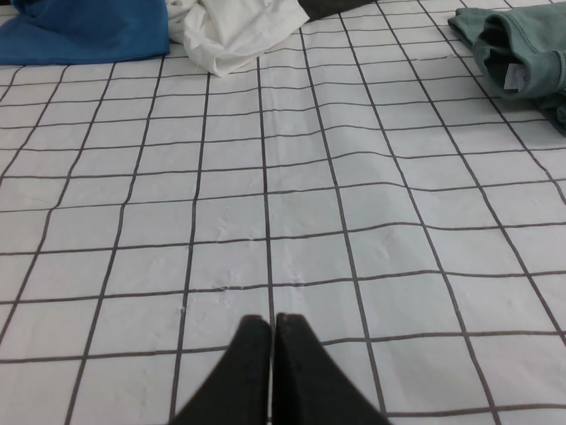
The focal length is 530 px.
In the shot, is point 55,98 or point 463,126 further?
point 55,98

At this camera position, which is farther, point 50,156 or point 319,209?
point 50,156

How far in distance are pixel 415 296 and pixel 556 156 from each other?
174 millimetres

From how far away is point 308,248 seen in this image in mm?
318

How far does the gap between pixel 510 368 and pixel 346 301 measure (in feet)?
0.271

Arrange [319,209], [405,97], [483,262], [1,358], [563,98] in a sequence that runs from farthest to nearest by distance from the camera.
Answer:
[405,97] → [563,98] → [319,209] → [483,262] → [1,358]

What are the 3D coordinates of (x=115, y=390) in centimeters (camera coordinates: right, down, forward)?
(-7.9, 8.4, 24.9)

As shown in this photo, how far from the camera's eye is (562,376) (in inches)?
9.79

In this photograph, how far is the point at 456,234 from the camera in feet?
1.059

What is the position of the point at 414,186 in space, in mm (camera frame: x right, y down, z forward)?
(88, -18, 361)

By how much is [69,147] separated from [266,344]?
0.366 meters

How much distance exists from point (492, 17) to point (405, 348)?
294 mm

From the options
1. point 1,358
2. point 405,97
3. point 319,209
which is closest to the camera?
point 1,358

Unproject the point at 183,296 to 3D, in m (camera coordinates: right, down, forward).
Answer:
(-0.055, 0.046, 0.293)

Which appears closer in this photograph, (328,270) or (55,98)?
(328,270)

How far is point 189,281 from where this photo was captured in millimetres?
300

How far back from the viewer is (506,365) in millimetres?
254

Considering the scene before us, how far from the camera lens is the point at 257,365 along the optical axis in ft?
0.297

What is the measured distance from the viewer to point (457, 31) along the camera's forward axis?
543 mm

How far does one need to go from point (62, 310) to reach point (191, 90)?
257 millimetres

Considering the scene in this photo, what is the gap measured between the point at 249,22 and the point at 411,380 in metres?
0.408

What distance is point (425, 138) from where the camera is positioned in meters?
0.405

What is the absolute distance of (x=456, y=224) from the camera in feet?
1.084
